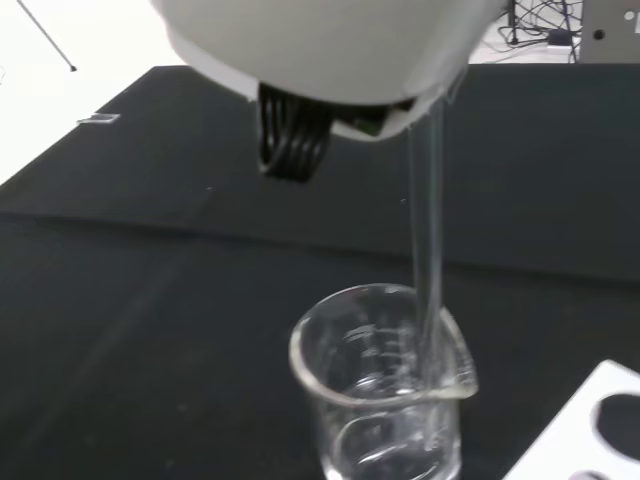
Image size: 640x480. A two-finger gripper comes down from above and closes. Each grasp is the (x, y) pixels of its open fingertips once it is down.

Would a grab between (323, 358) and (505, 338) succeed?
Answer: No

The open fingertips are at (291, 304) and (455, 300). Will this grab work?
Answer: No

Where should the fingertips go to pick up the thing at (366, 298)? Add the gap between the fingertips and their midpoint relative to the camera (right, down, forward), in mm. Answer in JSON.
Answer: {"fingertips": [[280, 394], [486, 371]], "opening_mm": 90, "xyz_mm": [26, 62, 267]}

